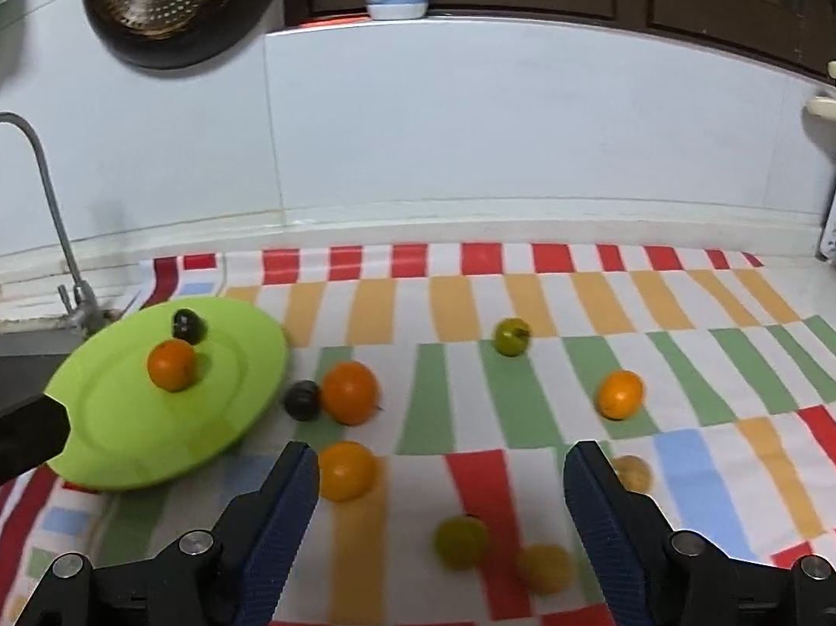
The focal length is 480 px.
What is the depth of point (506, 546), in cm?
22.9
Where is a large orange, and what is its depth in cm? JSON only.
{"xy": [350, 387], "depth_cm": 28.9}
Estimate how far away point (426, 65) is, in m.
0.400
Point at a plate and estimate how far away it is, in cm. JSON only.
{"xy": [136, 436], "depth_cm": 27.9}
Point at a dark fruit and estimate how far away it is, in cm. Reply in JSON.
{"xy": [299, 401], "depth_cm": 29.7}
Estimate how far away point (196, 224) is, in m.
0.466
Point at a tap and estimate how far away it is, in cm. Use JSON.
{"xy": [85, 314], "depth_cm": 39.0}
